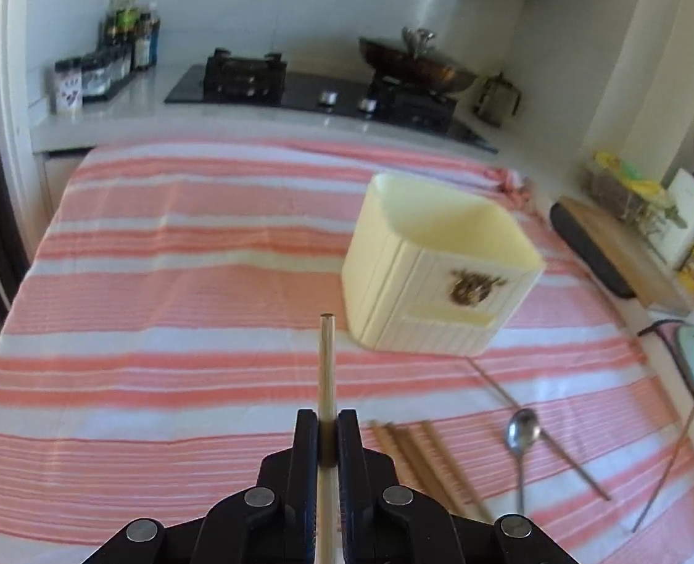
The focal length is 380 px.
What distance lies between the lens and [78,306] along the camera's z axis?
0.30m

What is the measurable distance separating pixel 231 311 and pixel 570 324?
45.4 cm

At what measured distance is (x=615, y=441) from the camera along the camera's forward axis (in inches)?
13.46

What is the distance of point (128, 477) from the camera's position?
20.6 cm

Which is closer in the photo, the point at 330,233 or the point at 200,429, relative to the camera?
the point at 200,429

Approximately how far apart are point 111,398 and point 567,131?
3.812 ft

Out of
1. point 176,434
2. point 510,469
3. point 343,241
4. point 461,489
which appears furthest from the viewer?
point 343,241

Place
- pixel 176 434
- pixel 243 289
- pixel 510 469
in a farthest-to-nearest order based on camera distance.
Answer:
pixel 243 289 → pixel 510 469 → pixel 176 434

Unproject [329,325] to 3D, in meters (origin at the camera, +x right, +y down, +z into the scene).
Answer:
(-0.006, 0.016, 0.139)

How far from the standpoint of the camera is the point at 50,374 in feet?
0.79

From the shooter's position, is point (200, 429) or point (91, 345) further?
point (91, 345)

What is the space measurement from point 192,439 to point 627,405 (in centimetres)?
51.9

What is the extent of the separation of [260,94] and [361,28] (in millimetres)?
514

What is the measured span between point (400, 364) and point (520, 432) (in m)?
0.13

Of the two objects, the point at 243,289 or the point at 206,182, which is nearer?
the point at 243,289

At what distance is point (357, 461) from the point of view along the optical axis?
0.08 metres

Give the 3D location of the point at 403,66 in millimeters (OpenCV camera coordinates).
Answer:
(133, -495, 769)

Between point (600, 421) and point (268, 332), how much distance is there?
39.5 centimetres

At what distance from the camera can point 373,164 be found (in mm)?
658

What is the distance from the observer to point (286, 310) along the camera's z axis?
1.191 ft

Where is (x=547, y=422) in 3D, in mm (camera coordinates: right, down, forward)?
(214, 140, 341)

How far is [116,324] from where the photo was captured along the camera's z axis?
297 millimetres

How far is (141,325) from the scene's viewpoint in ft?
0.99
